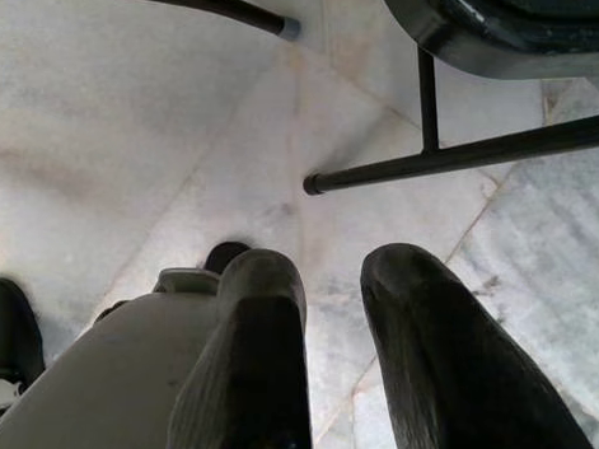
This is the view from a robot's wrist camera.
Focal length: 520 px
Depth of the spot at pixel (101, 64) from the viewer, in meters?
about 0.610 meters
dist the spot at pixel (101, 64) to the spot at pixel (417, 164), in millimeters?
about 396 millimeters
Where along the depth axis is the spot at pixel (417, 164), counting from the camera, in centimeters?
about 46.7 centimeters
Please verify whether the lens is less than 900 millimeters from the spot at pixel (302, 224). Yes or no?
yes
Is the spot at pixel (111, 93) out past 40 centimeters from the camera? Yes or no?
yes
